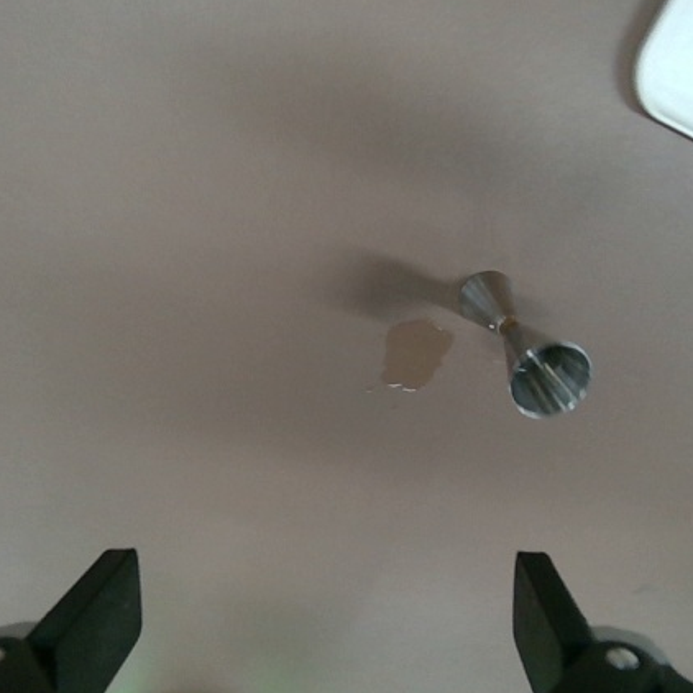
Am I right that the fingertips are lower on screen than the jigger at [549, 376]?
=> Yes.
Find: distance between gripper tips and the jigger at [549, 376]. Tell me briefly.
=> 9 inches.
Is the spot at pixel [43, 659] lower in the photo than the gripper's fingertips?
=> Yes.
